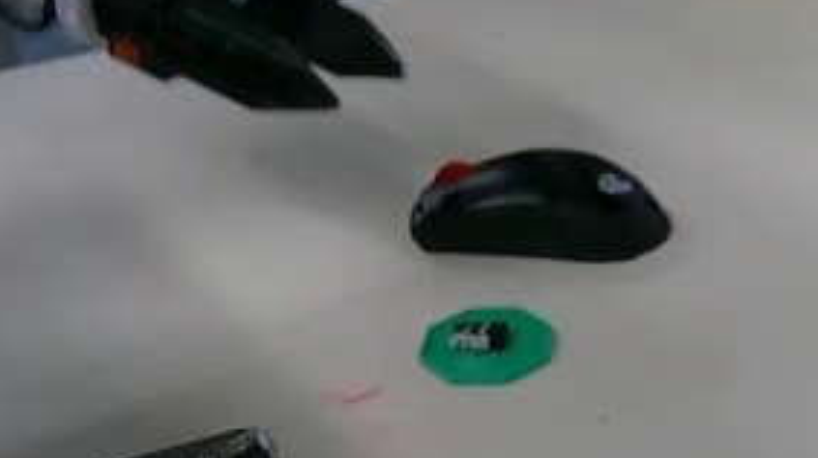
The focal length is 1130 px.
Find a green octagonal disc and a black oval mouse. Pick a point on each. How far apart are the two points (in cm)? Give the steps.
Green octagonal disc: at (482, 346), depth ≈ 39.1 cm
Black oval mouse: at (567, 207), depth ≈ 44.2 cm
Difference across the image ≈ 6.4 cm
Depth difference = 44.2 - 39.1 = 5.1 cm
Total distance = sqrt(difference across the image^2 + depth difference^2) = sqrt(6.4^2 + 5.1^2) = 8.2 cm
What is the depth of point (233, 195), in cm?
52.6
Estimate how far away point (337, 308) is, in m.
0.431
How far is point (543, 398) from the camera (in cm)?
36.8
